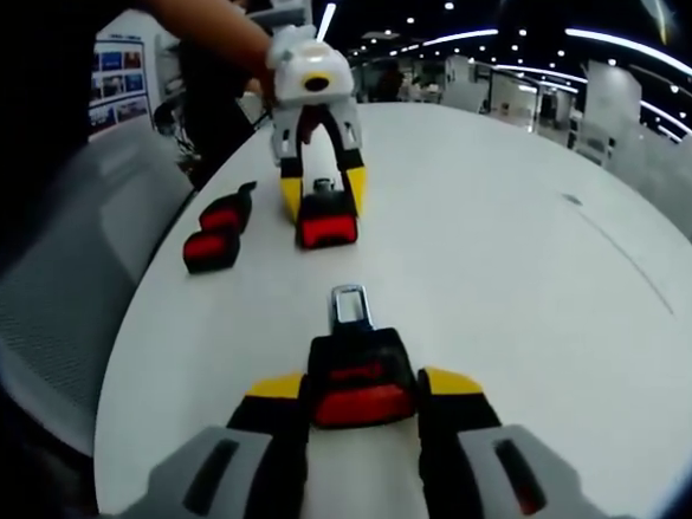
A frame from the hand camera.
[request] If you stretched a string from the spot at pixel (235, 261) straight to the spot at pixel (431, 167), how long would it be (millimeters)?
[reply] 320 mm.
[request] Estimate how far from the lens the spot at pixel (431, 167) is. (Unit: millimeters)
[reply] 368 mm.
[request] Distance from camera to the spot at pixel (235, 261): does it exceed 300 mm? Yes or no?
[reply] No.
